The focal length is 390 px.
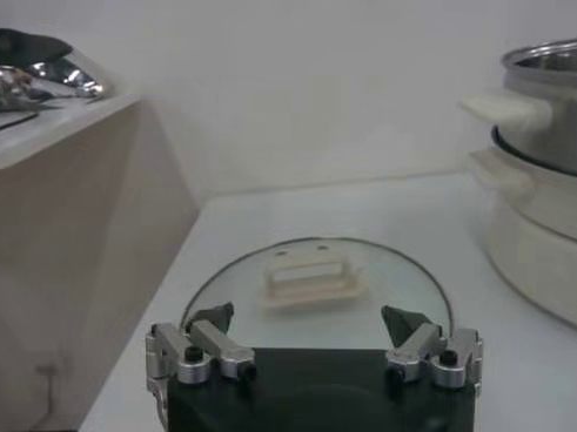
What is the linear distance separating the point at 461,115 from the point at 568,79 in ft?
1.176

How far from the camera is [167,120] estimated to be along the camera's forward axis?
25.56 inches

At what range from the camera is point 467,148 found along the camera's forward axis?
2.096 ft

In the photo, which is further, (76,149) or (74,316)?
(74,316)

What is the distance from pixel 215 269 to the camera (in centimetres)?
50.0

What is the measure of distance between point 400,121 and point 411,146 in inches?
1.88

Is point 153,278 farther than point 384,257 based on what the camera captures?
Yes

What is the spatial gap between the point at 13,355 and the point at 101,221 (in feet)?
1.633

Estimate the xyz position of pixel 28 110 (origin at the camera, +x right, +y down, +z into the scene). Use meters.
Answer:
(-0.364, -0.147, 0.543)

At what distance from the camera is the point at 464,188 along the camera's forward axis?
1.958ft

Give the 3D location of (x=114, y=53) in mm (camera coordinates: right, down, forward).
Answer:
(-272, -253, 605)

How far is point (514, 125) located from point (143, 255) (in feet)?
2.258

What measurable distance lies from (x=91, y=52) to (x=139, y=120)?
121 mm

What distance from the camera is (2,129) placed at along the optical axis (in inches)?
16.76

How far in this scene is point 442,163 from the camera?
65.5 cm

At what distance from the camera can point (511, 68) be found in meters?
0.330

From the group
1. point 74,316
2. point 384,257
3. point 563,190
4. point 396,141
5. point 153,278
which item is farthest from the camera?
point 74,316

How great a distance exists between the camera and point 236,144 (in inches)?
26.02

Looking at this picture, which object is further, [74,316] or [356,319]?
[74,316]

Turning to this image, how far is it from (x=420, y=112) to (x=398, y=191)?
0.434 ft

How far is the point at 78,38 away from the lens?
23.52 inches

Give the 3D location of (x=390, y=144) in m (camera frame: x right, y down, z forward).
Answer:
(0.171, -0.119, 0.644)

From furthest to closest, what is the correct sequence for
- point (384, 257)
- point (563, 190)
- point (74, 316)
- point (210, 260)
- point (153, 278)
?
1. point (74, 316)
2. point (153, 278)
3. point (210, 260)
4. point (384, 257)
5. point (563, 190)
